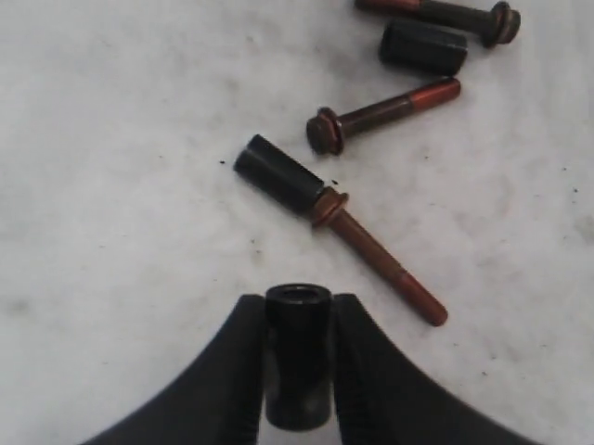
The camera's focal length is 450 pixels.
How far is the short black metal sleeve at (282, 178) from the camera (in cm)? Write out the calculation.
Real span ≈ 3.5 cm
Endpoints: (243, 150), (315, 202)
Apparent span = √((315 − 243)² + (202 − 150)²) = 89 px
Distance = focal length × real span / apparent span = 450 × 3.5 / 89 = 17.7 cm
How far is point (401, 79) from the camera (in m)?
0.210
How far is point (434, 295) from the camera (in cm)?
20.0
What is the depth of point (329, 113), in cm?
18.4
